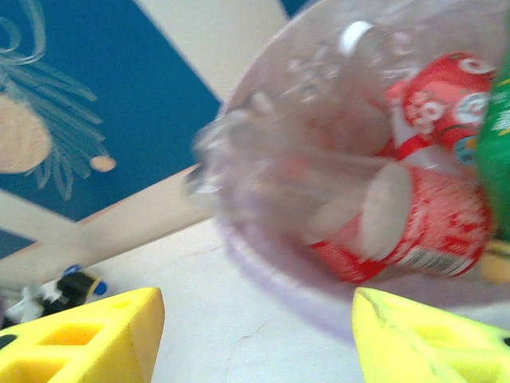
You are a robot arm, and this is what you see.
Which way must the green bottle seen at (492, 148) move to reach the white cap seen at (347, 41), left or right? Format: JSON Answer: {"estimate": "left"}
How should the gripper move sideways to line up with the red label seen at (445, 100): to the left or to the right? Format: JSON Answer: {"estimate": "right"}
In the image, should the red label seen at (445, 100) move up or down to reach the white cap seen at (347, 41)? Format: JSON Answer: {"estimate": "up"}
